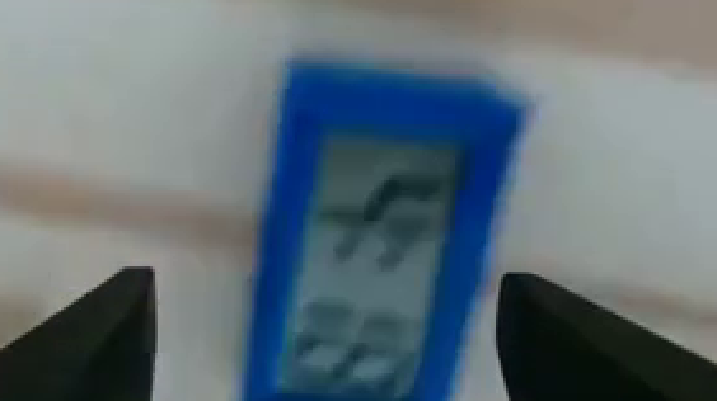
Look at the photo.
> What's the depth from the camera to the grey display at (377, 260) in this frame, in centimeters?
About 12.7 cm.
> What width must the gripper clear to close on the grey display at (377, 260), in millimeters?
About 21 mm.
